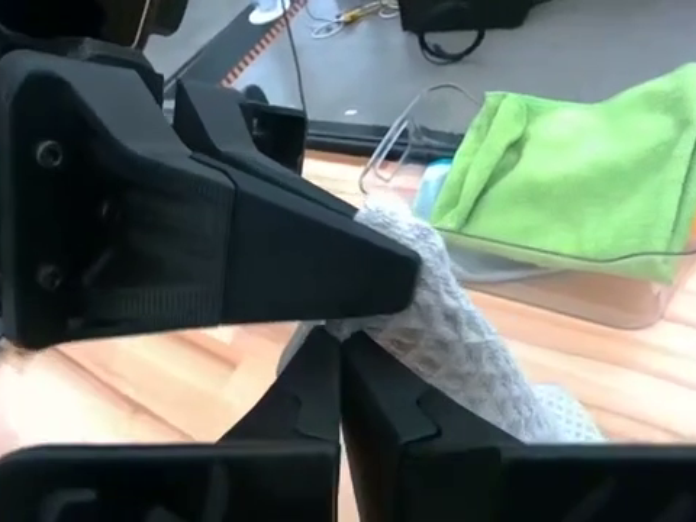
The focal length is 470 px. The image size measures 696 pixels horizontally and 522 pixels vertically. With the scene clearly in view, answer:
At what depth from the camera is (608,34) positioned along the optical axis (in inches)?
84.68

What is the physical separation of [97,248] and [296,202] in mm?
44

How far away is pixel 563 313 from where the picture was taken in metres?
0.411

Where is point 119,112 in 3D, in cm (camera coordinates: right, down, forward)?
(-4.5, -2.9, 8.8)

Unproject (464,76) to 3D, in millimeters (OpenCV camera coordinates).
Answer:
(530, -852, 2236)

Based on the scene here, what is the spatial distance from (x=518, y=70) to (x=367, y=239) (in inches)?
92.76

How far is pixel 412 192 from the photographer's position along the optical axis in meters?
0.547

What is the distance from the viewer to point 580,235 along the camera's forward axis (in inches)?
14.56

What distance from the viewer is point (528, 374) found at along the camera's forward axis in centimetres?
38.5

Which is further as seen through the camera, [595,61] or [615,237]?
[595,61]

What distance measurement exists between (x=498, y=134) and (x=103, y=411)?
0.462 meters

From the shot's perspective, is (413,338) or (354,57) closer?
(413,338)

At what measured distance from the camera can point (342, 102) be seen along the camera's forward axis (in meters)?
2.365

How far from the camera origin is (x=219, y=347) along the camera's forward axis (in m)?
0.472

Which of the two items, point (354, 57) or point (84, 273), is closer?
point (84, 273)

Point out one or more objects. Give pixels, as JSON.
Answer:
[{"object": "clear plastic bin", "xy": [593, 276]}]

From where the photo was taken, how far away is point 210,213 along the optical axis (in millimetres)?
87

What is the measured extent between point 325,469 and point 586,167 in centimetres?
39.8
